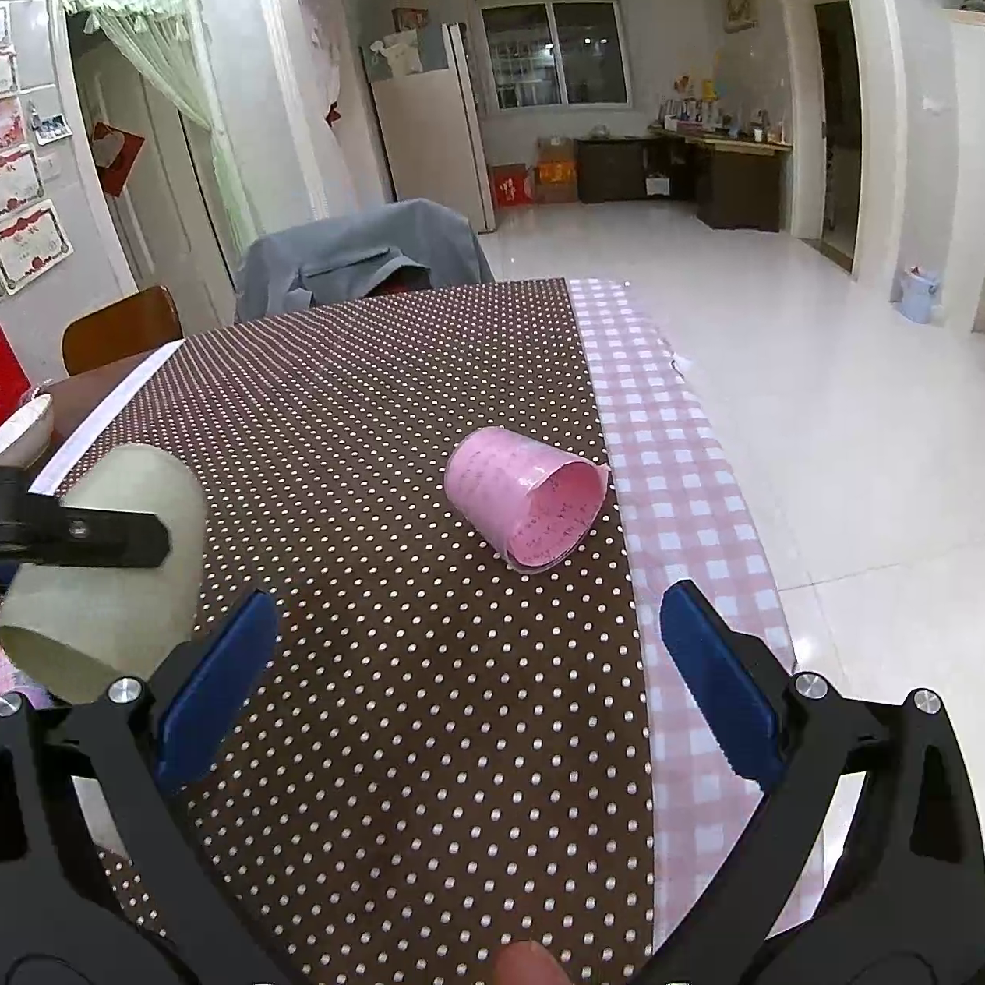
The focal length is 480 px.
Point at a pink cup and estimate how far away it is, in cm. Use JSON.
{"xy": [528, 498], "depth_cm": 23.3}
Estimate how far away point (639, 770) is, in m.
0.163
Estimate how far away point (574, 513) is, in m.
0.257
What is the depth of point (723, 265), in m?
2.404
